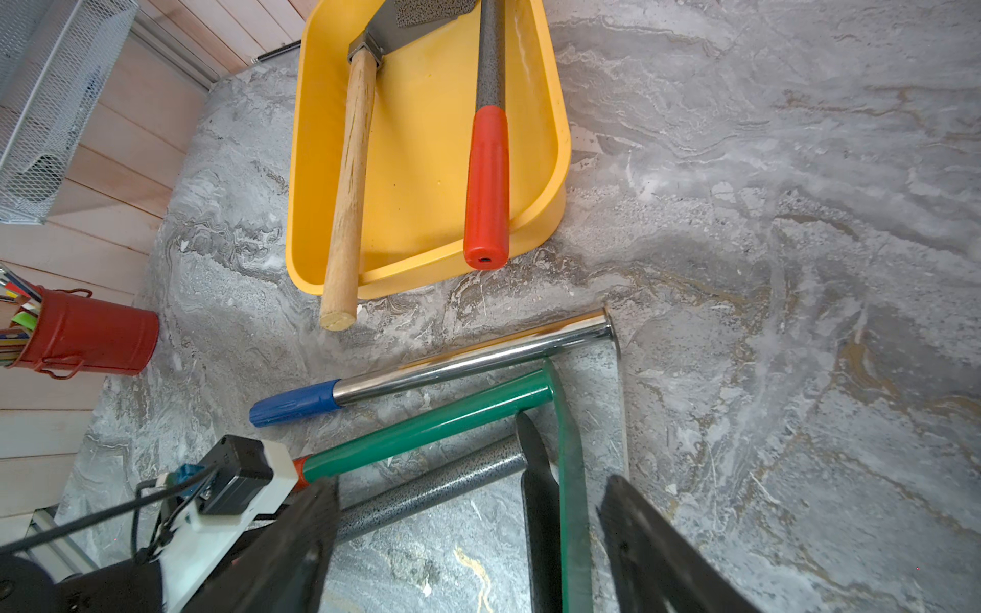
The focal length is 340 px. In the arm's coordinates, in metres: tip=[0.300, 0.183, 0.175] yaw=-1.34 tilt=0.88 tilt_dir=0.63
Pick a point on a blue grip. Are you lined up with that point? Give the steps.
Blue grip: at (301, 403)
Spot straight below the gripper: (571, 457)
Gap right in the image ≈ -0.238 m
Gap up in the image ≈ 0.034 m
Image right, in the arm's axes = (cos(yaw), sin(yaw)) = (cos(-1.34), sin(-1.34)) = (0.229, -0.973)
Image up, in the arm's axes = (-sin(yaw), cos(yaw)) = (0.973, 0.229)
Move = gap right × image right + gap up × image up = -0.238 × (0.229, -0.973) + 0.034 × (0.973, 0.229) = (-0.021, 0.239) m
Target = tip + move = (0.300, 0.183) + (-0.021, 0.239) = (0.279, 0.422) m
Distance to move = √((-0.021)² + 0.239²) = 0.240 m
Lined up (within 0.02 m)? 0.240 ≥ 0.02, so no
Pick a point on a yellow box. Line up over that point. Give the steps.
Yellow box: at (427, 75)
Spot straight below the gripper: (571, 457)
Gap right in the image ≈ -0.125 m
Gap up in the image ≈ 0.363 m
Image right, in the arm's axes = (cos(yaw), sin(yaw)) = (cos(-1.34), sin(-1.34)) = (0.229, -0.973)
Image up, in the arm's axes = (-sin(yaw), cos(yaw)) = (0.973, 0.229)
Move = gap right × image right + gap up × image up = -0.125 × (0.229, -0.973) + 0.363 × (0.973, 0.229) = (0.325, 0.205) m
Target = tip + move = (0.300, 0.183) + (0.325, 0.205) = (0.625, 0.388) m
Distance to move = √(0.325² + 0.205²) = 0.384 m
Already lined up (within 0.02 m)? 0.384 ≥ 0.02, so no
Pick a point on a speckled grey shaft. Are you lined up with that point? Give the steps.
Speckled grey shaft: at (495, 65)
Spot straight below the gripper: (571, 457)
Gap right in the image ≈ -0.020 m
Gap up in the image ≈ 0.250 m
Image right, in the arm's axes = (cos(yaw), sin(yaw)) = (cos(-1.34), sin(-1.34)) = (0.229, -0.973)
Image up, in the arm's axes = (-sin(yaw), cos(yaw)) = (0.973, 0.229)
Move = gap right × image right + gap up × image up = -0.020 × (0.229, -0.973) + 0.250 × (0.973, 0.229) = (0.239, 0.077) m
Target = tip + move = (0.300, 0.183) + (0.239, 0.077) = (0.539, 0.260) m
Distance to move = √(0.239² + 0.077²) = 0.251 m
Lined up (within 0.02 m)? 0.251 ≥ 0.02, so no
